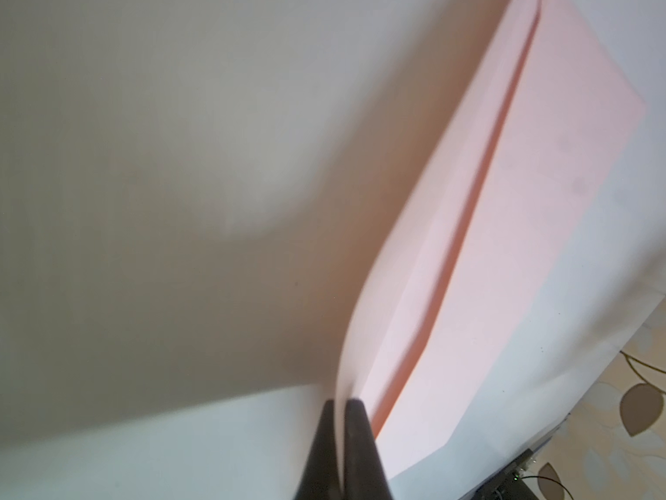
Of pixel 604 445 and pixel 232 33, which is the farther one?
pixel 604 445

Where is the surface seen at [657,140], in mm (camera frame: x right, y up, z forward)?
(173, 55, 149)

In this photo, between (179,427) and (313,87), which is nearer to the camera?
(313,87)

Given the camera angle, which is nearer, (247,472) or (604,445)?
(247,472)

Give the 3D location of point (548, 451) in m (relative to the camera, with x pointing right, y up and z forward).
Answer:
(0.537, -0.471, 0.709)

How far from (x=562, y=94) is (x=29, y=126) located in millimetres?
131

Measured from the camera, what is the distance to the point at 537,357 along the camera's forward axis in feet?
0.78

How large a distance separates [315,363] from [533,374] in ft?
0.91

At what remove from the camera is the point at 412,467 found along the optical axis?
20.3 cm

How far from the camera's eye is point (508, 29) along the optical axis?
0.223ft

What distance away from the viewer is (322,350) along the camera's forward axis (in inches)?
3.83

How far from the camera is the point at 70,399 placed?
0.208ft

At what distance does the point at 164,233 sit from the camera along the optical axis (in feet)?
0.18

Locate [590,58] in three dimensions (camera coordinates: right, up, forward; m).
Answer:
(0.084, 0.059, 0.092)

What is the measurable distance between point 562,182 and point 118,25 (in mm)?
144

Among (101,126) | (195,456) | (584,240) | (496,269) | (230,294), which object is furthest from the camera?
(584,240)

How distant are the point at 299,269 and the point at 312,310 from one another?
16 millimetres

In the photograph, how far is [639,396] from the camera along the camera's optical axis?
0.59m

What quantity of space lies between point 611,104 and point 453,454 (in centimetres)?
26.4

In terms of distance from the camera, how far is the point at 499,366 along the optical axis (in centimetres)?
19.5

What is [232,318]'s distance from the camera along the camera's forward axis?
73mm

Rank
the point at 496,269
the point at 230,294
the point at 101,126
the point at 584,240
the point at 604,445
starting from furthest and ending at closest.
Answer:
1. the point at 604,445
2. the point at 584,240
3. the point at 496,269
4. the point at 230,294
5. the point at 101,126
